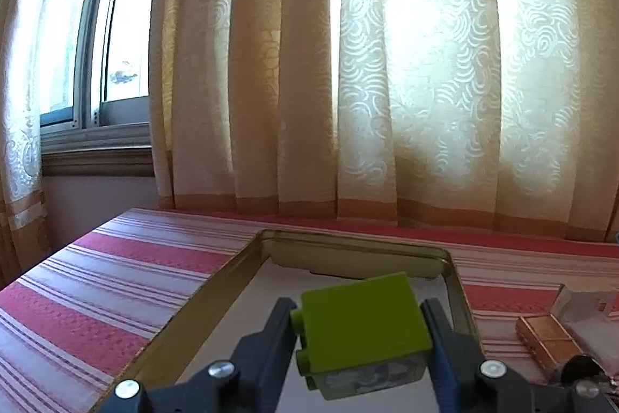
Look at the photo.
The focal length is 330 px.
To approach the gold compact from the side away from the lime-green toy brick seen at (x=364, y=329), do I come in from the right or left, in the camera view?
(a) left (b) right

(b) right

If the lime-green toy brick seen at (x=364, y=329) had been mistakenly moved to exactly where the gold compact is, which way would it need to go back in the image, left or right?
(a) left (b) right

(a) left

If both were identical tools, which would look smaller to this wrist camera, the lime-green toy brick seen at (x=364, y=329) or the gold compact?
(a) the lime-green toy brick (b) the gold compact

(b) the gold compact

